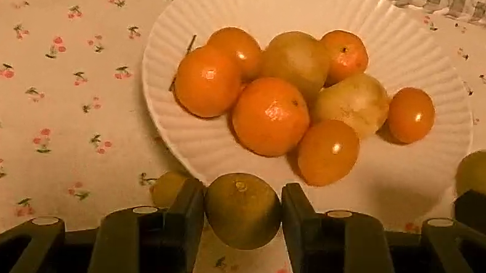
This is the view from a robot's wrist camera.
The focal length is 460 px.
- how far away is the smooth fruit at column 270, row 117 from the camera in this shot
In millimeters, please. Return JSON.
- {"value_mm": 242}
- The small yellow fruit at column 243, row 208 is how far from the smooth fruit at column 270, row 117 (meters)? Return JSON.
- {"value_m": 0.102}
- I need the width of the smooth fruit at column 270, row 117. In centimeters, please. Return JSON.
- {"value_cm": 4.0}
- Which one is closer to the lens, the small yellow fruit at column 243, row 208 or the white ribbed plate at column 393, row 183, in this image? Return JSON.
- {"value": "small yellow fruit"}
